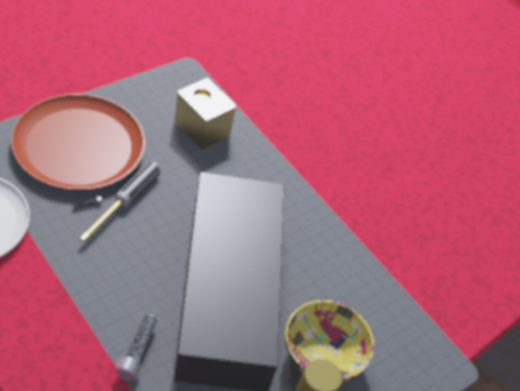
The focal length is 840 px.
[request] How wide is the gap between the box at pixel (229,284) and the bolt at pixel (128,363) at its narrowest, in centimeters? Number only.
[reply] 2.6
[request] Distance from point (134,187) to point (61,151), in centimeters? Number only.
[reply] 11.7
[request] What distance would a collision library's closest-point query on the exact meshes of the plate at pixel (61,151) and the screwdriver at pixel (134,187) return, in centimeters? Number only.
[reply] 0.8
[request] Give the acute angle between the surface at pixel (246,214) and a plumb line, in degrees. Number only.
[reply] 90
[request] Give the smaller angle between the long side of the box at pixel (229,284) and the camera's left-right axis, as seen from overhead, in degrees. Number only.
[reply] 87
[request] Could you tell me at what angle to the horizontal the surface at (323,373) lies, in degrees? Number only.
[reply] 0
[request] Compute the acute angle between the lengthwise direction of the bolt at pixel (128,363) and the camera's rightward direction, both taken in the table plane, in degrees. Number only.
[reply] 73
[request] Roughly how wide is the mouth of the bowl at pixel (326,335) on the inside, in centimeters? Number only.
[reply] 9.4
